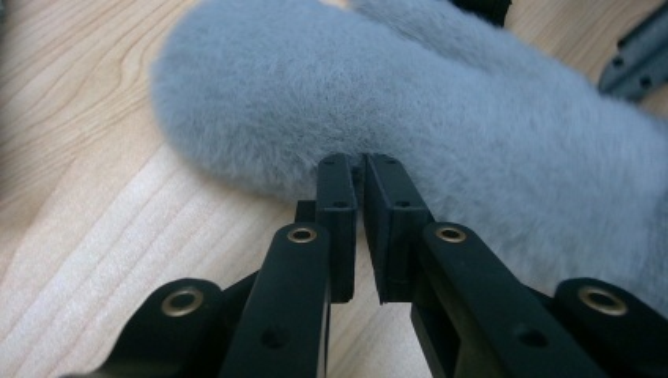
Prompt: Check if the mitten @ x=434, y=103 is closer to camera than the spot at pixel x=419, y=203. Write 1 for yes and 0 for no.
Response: 0

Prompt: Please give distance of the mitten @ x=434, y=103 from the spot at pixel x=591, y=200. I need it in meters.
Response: approx 0.067 m

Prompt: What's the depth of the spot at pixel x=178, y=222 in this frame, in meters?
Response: Maybe 0.122 m.

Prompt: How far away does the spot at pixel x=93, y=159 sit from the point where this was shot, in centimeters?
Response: Looks like 12.7 cm.

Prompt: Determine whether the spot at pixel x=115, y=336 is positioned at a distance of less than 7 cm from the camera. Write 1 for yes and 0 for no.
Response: 0

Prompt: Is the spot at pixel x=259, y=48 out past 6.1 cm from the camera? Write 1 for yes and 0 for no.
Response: 1

